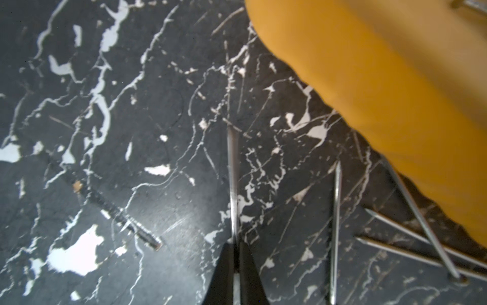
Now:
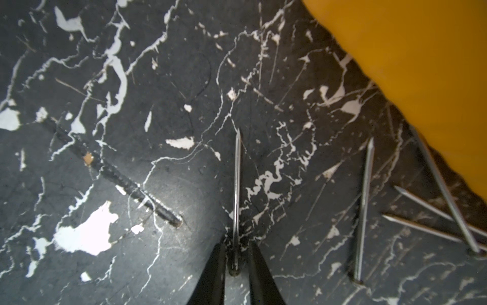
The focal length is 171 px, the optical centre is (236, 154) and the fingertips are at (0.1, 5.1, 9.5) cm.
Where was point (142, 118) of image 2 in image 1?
[123, 148]
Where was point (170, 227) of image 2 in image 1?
[150, 249]
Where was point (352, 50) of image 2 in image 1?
[308, 83]
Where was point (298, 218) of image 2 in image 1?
[271, 240]
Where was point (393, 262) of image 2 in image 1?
[371, 286]
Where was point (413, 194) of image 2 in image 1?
[386, 217]
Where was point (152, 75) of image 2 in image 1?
[131, 110]
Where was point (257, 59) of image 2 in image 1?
[224, 91]
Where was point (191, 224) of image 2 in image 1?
[170, 246]
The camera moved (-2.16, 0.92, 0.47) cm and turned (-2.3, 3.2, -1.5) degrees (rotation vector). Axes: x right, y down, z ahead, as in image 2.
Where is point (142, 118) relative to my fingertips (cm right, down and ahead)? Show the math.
Same point in image 1: (123, 148)
Lens distortion: small
With the camera's turn undone = (123, 148) rotated by (2.3, -3.2, 1.5) degrees = (109, 138)
Shift in x = 109 − 142 = -33 px
Pixels from centre = 109 − 236 = -127 px
Depth = (focal length × move right − pixels from centre × move ahead) ÷ shift = (171 × (-2.16) − (-127) × 0.47) ÷ (-33) = (-369.36 − (-59.69)) ÷ (-33) = -309.67 ÷ (-33) = 9.4 cm
Right of the camera ≈ -5.1 cm
Down from the camera ≈ -1.8 cm
Offset = (right, down, depth) − fingertips = (-5.1, -1.8, 9.4) − (0.1, 5.1, 9.5) = (-5.2, -6.9, -0.1) cm
Between the fingers? no
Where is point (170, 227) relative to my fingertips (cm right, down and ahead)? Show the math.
Same point in image 1: (150, 249)
Lens distortion: small
With the camera's turn undone = (150, 249) rotated by (2.3, -3.2, 1.5) degrees = (137, 241)
Shift in x = 137 − 170 = -33 px
Pixels from centre = 137 − 236 = -99 px
Depth = (focal length × move right − pixels from centre × move ahead) ÷ shift = (171 × (-2.16) − (-99) × 0.47) ÷ (-33) = (-369.36 − (-46.53)) ÷ (-33) = -322.83 ÷ (-33) = 9.8 cm
Right of the camera ≈ -3.8 cm
Down from the camera ≈ 3.9 cm
Offset = (right, down, depth) − fingertips = (-3.8, 3.9, 9.8) − (0.1, 5.1, 9.5) = (-3.9, -1.2, 0.3) cm
Between the fingers? maybe
